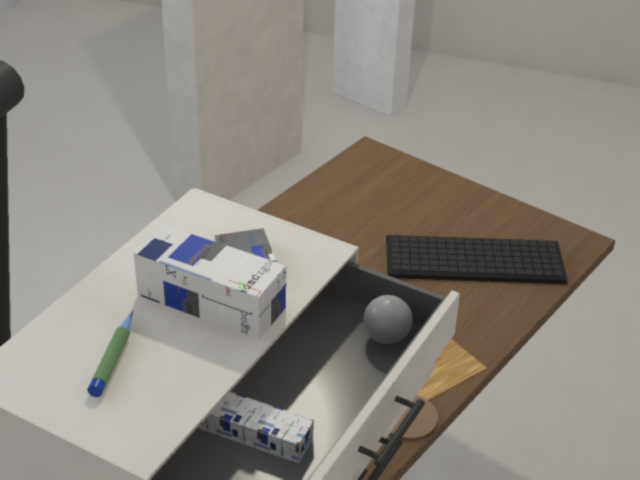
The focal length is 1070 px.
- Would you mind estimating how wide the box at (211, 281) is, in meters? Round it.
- 0.1 metres
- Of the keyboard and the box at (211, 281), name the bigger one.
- the keyboard
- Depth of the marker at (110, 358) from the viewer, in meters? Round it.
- 1.3 metres
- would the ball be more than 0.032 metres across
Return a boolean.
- true
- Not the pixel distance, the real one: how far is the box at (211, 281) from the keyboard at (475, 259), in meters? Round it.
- 1.0 metres
